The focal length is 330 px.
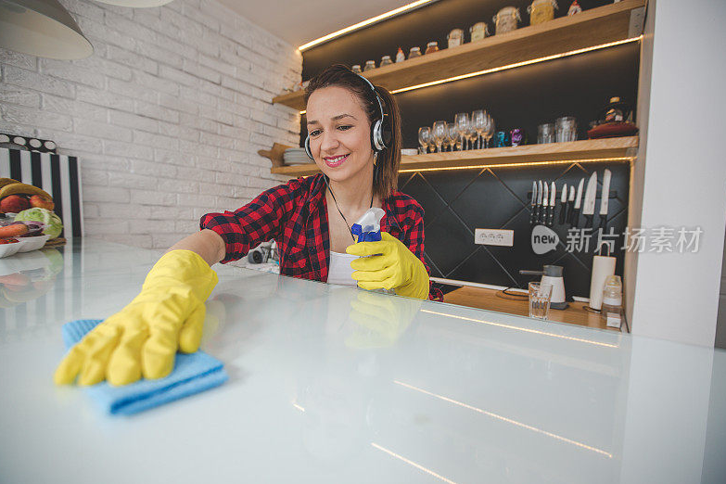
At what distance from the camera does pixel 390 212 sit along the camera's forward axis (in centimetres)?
133

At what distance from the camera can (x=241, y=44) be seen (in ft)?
7.76

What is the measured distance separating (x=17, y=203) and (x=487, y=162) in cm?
209

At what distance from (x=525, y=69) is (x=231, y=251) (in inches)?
72.9

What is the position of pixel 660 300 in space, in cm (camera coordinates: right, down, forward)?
(96, 19, 106)

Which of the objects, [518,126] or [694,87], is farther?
[518,126]

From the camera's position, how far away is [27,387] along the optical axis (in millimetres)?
254

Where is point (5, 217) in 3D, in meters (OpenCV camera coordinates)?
(-1.20, -0.08, 1.12)

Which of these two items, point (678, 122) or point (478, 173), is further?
point (478, 173)

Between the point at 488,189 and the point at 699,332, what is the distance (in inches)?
45.6

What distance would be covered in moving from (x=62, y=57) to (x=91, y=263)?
95cm

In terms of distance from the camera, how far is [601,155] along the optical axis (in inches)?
60.4

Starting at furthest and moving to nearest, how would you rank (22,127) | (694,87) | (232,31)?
(232,31) → (22,127) → (694,87)

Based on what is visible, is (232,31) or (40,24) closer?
(40,24)

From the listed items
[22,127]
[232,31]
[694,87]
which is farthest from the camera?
[232,31]

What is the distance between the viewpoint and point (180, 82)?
2069mm

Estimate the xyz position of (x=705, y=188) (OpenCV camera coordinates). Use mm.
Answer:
(1044, -163, 993)

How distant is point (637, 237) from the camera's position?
1.18 meters

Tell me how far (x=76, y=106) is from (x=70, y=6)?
473 millimetres

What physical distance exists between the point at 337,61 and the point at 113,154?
1680 millimetres

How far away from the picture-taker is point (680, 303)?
1.03 m

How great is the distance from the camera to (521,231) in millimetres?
1865

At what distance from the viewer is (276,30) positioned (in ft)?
8.17
